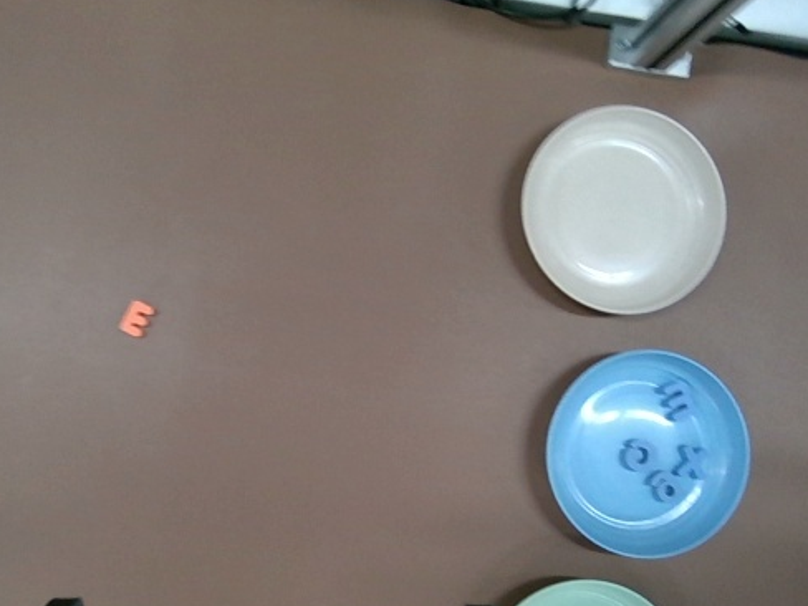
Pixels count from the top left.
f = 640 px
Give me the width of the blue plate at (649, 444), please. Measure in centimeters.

19.1 cm

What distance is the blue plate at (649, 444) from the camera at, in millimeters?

Approximately 622 mm.

